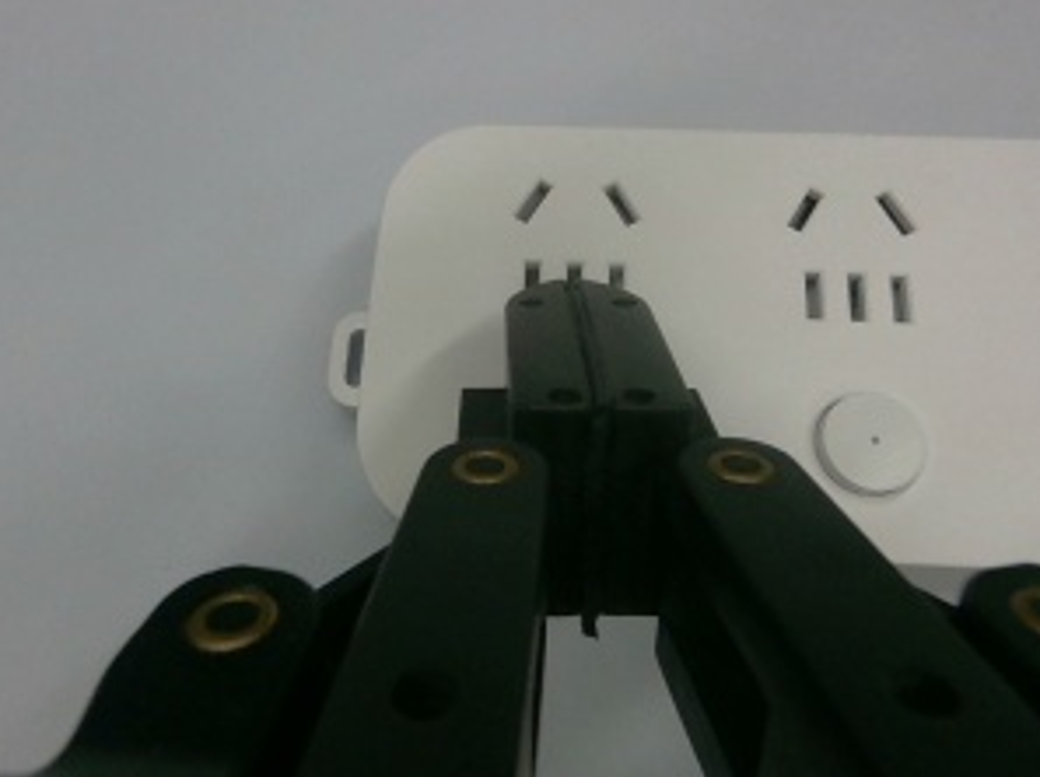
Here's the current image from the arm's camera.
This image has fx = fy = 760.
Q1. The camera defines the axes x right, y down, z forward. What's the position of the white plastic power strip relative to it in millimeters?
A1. (65, -10, 111)

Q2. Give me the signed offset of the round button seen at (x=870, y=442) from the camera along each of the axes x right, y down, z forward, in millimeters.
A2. (49, 8, 106)

